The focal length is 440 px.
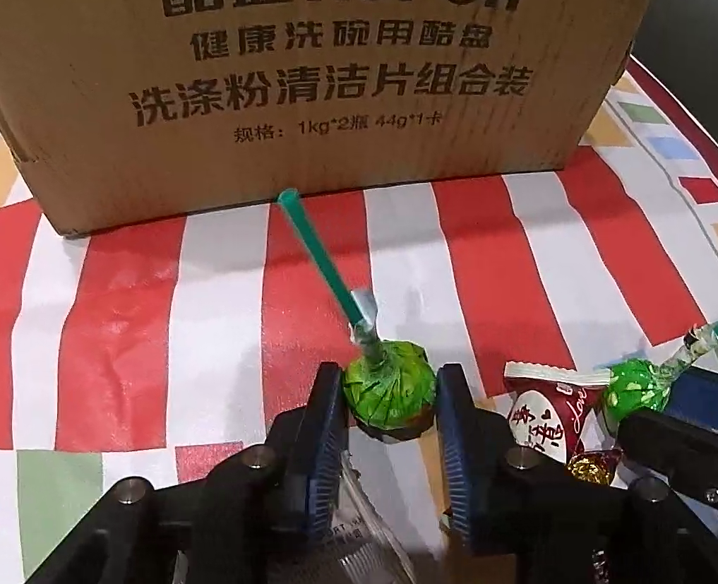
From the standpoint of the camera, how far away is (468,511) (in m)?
0.072

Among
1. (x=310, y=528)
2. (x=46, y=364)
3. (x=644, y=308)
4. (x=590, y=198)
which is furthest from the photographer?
(x=590, y=198)

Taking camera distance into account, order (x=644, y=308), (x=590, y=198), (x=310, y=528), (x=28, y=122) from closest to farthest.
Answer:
(x=310, y=528) → (x=28, y=122) → (x=644, y=308) → (x=590, y=198)

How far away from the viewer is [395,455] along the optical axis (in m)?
0.119

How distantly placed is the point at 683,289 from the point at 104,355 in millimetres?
232

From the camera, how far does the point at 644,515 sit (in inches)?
2.30

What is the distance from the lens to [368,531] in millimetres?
89

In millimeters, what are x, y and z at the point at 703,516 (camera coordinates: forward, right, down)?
(102, 120, 84)

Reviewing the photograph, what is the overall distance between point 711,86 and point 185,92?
2.216 feet

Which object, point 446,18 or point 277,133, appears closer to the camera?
point 446,18

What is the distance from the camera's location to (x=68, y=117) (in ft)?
0.336

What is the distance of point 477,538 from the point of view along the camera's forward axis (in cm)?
6.8

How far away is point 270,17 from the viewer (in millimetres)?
96

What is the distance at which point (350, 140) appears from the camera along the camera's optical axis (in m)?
0.143

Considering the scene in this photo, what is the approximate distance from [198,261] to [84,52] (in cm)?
8.2

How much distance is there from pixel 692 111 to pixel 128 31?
69.2 cm

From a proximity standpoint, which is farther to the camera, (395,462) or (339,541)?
(395,462)

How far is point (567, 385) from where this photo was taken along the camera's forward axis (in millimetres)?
115

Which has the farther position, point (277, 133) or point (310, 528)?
point (277, 133)

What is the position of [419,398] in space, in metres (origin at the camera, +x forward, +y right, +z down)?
(0.112, 0.016, 0.028)

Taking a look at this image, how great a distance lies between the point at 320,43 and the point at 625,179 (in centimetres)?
17.1

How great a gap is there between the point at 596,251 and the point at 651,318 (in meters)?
0.038

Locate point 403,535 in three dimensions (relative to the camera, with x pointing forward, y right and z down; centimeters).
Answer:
(10.6, 1.1, 6.7)
